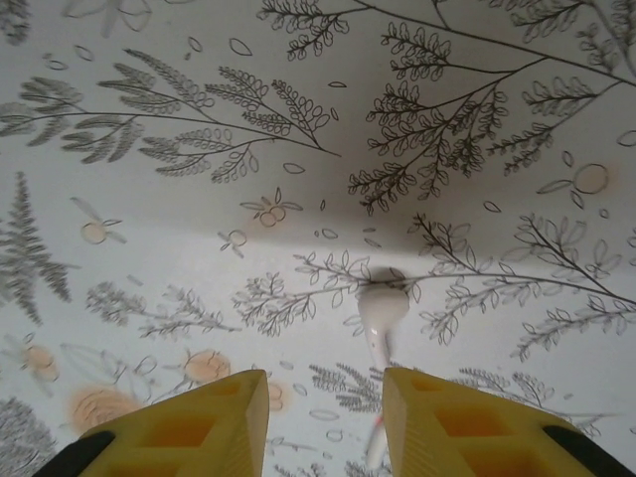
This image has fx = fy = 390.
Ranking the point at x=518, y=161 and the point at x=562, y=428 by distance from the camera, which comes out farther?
the point at x=518, y=161
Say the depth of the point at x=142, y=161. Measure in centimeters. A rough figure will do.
12 cm
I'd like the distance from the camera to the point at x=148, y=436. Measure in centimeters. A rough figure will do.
6 cm
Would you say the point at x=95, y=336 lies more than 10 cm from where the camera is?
yes
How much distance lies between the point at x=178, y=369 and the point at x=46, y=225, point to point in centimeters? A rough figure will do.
7 cm
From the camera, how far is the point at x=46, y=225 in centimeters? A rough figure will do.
14 cm
